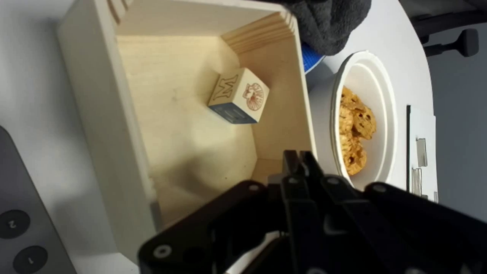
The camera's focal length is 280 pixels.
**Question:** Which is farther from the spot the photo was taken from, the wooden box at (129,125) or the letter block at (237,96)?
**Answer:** letter block

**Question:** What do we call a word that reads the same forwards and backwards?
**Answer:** A word that reads the same in both directions is called a palindrome.

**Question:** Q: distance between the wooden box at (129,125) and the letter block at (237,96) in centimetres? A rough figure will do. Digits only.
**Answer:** 9

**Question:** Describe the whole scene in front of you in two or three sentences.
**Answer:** An open wooden box with a small letter block inside sits on a white surface. Beside it are a white bowl holding orange-brown pieces and a dark cloth. My black gripper reaches in from the bottom of the view, and part of a grey device with round buttons shows at the left.

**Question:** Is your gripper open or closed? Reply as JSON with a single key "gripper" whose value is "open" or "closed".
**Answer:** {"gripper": "closed"}

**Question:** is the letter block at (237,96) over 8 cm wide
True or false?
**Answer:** false

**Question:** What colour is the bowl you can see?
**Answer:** White

